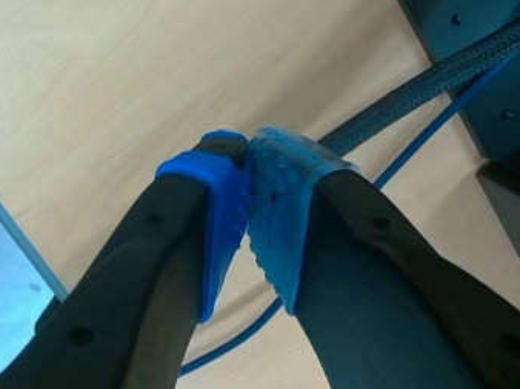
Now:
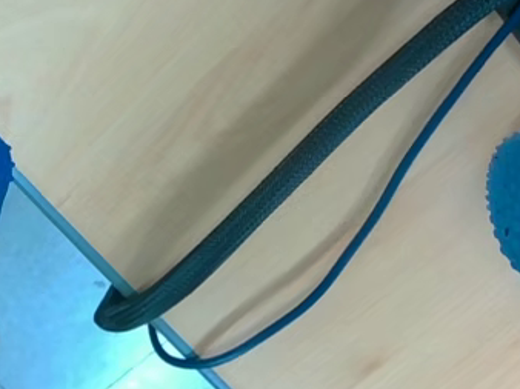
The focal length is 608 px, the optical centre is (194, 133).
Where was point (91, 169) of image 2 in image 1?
[53, 187]
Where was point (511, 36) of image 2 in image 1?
[457, 115]
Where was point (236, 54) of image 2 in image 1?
[205, 97]
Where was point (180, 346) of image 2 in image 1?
hidden
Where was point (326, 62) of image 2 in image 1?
[288, 116]
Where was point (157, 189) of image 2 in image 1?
[114, 214]
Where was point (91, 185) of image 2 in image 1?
[51, 201]
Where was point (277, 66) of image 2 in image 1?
[242, 114]
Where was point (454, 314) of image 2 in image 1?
hidden
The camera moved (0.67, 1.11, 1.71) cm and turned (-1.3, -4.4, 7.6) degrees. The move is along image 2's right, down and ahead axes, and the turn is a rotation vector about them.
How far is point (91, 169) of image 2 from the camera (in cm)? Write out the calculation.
Match in image 1: (53, 187)
Lens distortion: small
With the camera's turn undone = (53, 187) rotated by (1.3, 4.4, -7.6) degrees = (109, 187)
Disparity in x = 109 - 91 = 18 px
Pixels from centre = 109 - 194 = -85 px
Depth = (focal length * move right - pixels from centre * move ahead) / disparity = (608 * 0.67 - (-85) * 1.71) / 18 = (407.36 - (-145.35)) / 18 = 552.71 / 18 = 30.7 cm
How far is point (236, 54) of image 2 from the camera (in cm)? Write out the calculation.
Match in image 1: (205, 97)
Lens distortion: small
With the camera's turn undone = (205, 97) rotated by (1.3, 4.4, -7.6) degrees = (246, 79)
Disparity in y = 79 - 54 = 25 px
Pixels from centre = 79 - 133 = -54 px
Depth = (focal length * move down - pixels from centre * move ahead) / disparity = (608 * 1.11 - (-54) * 1.71) / 25 = (674.88 - (-92.34)) / 25 = 767.22 / 25 = 30.7 cm
